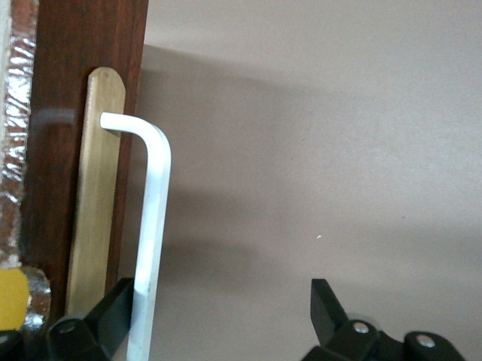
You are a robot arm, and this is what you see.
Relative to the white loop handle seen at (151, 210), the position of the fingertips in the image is lower.
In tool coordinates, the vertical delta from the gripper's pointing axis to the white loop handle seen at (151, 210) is 0.052 m up.
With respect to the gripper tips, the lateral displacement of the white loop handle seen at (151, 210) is 0.032 m to the left.
